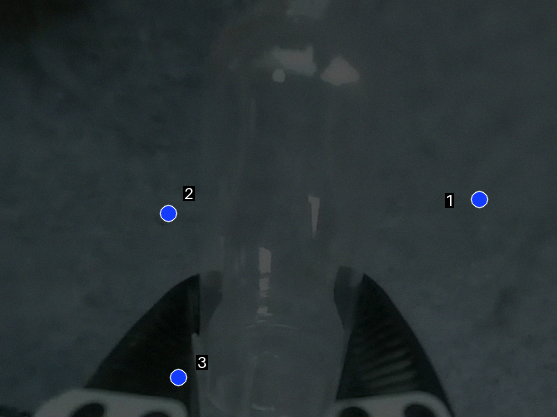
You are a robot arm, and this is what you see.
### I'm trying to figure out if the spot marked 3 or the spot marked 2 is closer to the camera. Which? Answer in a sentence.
The nearer one is the spot marked 3.

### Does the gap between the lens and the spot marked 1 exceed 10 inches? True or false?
False

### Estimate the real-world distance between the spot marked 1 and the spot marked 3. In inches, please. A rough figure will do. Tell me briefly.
6 inches

